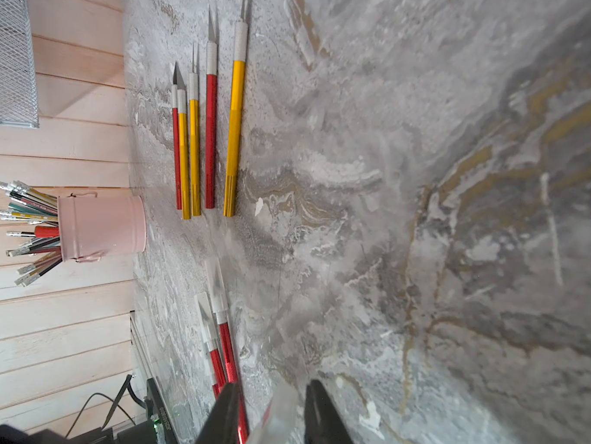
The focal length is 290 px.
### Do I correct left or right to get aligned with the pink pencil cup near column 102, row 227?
left

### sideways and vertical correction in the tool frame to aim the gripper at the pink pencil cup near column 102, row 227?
265 millimetres left, 104 millimetres down

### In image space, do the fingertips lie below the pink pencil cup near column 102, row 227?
yes

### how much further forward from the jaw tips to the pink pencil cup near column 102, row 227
334 millimetres

